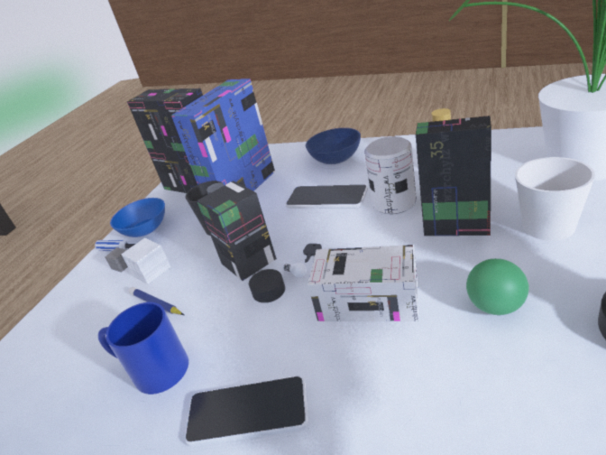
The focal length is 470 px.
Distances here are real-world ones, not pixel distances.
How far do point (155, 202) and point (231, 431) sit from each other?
568 millimetres

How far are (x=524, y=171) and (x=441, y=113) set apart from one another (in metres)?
0.188

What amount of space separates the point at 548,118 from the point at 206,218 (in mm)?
539

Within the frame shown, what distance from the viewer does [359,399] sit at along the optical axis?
20.79 inches

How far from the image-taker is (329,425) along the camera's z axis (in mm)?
509

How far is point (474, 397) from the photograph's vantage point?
0.505 meters

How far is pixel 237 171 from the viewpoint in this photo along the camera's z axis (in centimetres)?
92.1

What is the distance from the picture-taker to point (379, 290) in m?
0.583

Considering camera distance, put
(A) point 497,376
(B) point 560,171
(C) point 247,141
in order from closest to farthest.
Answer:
(A) point 497,376, (B) point 560,171, (C) point 247,141

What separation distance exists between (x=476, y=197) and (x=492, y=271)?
154 mm

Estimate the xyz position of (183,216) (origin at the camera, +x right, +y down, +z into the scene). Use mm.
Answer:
(-246, -23, 950)

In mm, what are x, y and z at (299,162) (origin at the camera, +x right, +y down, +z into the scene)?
(-9, -141, 1035)

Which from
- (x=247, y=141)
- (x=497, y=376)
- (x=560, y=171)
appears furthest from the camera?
(x=247, y=141)

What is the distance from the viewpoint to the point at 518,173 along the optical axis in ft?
2.210

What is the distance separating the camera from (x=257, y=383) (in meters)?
0.561

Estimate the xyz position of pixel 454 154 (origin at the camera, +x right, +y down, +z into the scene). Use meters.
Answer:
(0.200, -0.097, 0.648)

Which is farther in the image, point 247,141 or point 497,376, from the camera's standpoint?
point 247,141

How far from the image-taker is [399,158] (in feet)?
2.436

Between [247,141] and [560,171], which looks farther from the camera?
[247,141]

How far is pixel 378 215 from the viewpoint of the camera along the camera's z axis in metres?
0.810

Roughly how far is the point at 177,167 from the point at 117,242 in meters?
0.211

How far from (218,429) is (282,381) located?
0.295 feet
